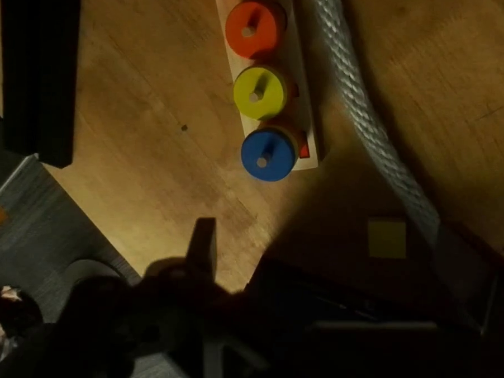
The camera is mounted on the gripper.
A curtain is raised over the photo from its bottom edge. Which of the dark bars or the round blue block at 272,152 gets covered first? The round blue block
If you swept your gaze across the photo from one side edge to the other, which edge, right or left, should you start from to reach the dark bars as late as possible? Right
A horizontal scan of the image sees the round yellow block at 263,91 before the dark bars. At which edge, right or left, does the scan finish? Left
